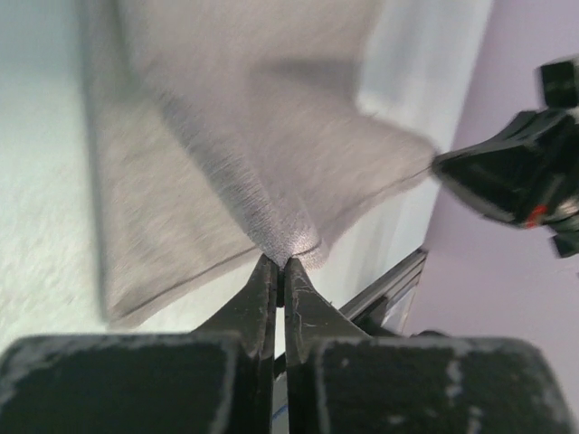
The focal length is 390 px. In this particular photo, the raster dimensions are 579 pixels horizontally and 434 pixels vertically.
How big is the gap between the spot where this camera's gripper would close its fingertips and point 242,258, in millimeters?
149

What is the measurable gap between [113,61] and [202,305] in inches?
6.68

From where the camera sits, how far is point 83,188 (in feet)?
0.589

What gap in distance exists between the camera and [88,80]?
165 millimetres

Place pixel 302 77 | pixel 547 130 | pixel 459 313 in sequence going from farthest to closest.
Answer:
1. pixel 459 313
2. pixel 547 130
3. pixel 302 77

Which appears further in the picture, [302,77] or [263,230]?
[302,77]

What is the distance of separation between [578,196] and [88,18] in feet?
1.202

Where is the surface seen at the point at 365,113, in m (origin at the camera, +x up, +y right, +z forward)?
(0.103, 0.075, 0.386)

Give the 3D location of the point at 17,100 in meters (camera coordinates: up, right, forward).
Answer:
(0.045, -0.104, 0.148)

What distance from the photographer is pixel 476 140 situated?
711mm

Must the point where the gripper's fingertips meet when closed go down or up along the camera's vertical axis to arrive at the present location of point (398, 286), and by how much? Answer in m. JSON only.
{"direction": "down", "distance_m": 0.108}

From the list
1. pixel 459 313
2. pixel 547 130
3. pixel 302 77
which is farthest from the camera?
pixel 459 313

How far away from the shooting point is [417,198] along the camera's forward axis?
2.099 ft

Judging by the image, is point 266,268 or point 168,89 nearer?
point 266,268

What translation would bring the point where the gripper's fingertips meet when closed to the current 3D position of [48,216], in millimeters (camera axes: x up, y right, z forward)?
(19, -105, 21)

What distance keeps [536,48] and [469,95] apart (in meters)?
0.119

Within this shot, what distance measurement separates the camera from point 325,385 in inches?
1.25

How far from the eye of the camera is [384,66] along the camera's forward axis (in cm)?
38.8

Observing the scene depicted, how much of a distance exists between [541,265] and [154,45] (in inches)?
29.85

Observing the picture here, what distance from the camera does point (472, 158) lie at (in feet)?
1.019

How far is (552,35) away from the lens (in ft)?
2.023

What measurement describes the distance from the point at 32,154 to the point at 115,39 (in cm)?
6.1

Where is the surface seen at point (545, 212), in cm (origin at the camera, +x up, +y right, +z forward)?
(0.3, 20.4, 30.8)

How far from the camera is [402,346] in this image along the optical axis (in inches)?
1.32

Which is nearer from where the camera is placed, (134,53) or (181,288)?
(134,53)

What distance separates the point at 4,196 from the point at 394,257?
57.6cm

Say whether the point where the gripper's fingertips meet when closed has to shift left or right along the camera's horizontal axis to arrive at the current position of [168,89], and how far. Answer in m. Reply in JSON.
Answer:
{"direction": "left", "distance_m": 0.052}
